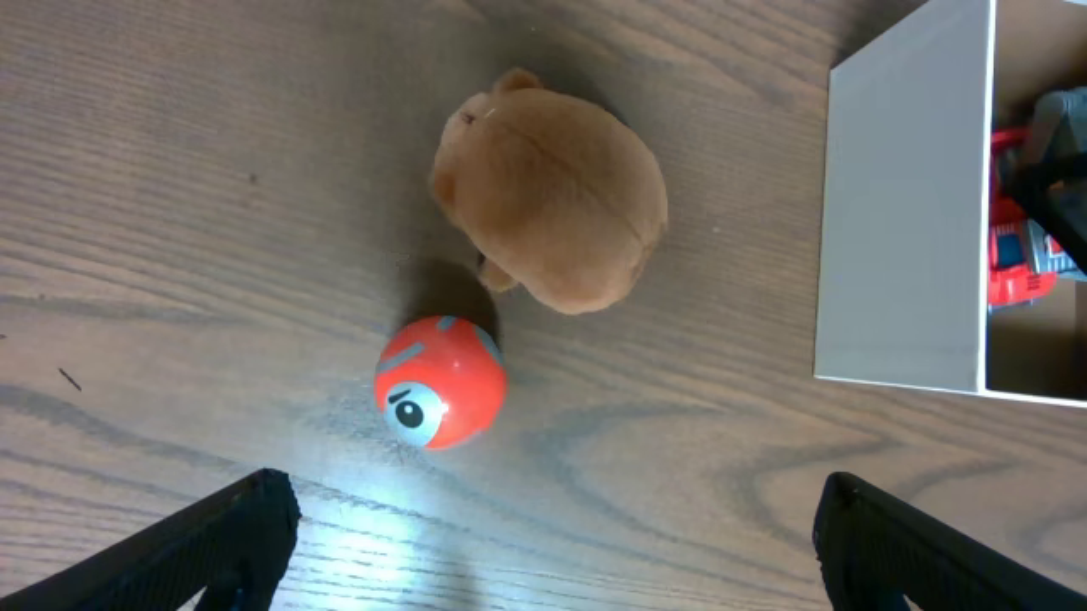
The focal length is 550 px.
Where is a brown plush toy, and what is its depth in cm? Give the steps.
Pixel: (549, 180)
Edges: (441, 147), (651, 250)
Size in the image = sqrt((651 - 441)**2 + (250 - 147)**2) = 234 px
True size ~ 10.1 cm
Distance = focal length * true size / size in the image = 550 * 10.1 / 234 = 23.7 cm
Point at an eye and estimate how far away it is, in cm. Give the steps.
Pixel: (413, 401)
Edges: (391, 389), (436, 433)
Size in the image = sqrt((436 - 391)**2 + (433 - 389)**2) = 63 px
True size ~ 2.6 cm
Distance = focal length * true size / size in the image = 550 * 2.6 / 63 = 22.7 cm
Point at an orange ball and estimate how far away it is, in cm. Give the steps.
Pixel: (439, 381)
Edges: (411, 323), (468, 439)
Size in the image = sqrt((468 - 411)**2 + (439 - 323)**2) = 129 px
True size ~ 5.6 cm
Distance = focal length * true size / size in the image = 550 * 5.6 / 129 = 23.9 cm
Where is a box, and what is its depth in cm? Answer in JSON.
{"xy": [948, 77], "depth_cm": 24.0}
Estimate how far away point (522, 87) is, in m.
0.238
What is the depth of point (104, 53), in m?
0.262
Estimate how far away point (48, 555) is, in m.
0.246
